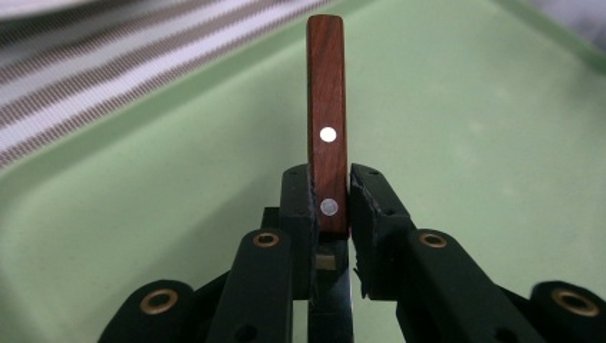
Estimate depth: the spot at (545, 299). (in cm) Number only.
5.6
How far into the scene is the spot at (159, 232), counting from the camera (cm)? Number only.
12.8
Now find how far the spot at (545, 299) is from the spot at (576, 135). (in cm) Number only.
21.6
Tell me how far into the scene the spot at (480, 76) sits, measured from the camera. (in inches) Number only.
8.7
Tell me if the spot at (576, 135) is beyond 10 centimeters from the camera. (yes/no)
yes
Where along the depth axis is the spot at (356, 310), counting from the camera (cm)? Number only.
12.7
